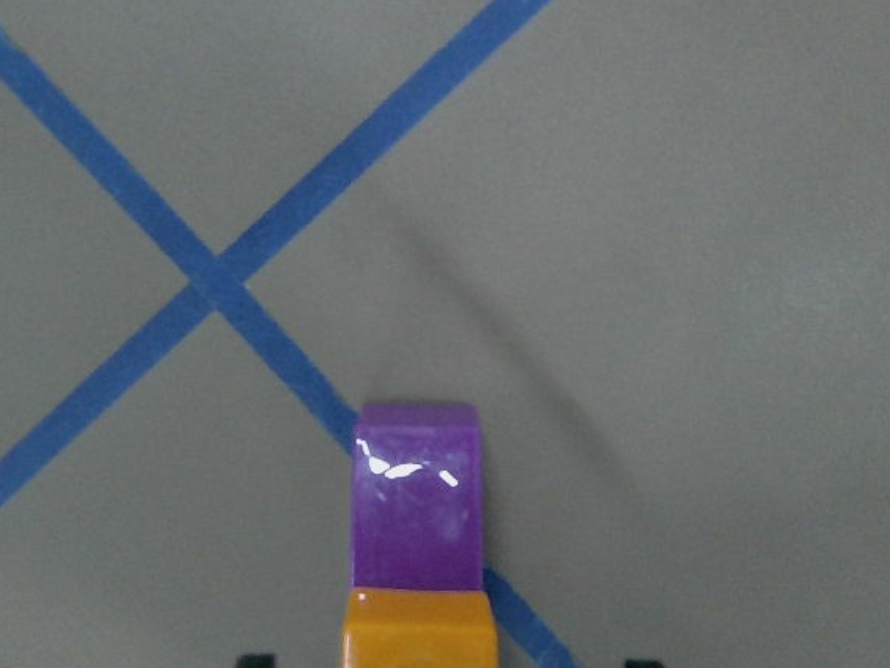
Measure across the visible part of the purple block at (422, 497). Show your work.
Real size: about 3.0 cm
Edge pixels: (352, 497), (480, 497)
Apparent size = 480 - 352 = 128 px
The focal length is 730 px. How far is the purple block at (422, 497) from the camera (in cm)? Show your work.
Depth = focal length * real size / apparent size = 730 * 3.0 / 128 = 17.1 cm
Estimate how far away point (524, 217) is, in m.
0.189
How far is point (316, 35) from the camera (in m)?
0.188
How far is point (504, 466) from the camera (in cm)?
19.6
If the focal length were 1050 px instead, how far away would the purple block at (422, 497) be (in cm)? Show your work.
Depth = focal length * real size / apparent size = 1050 * 3.0 / 128 = 24.6 cm
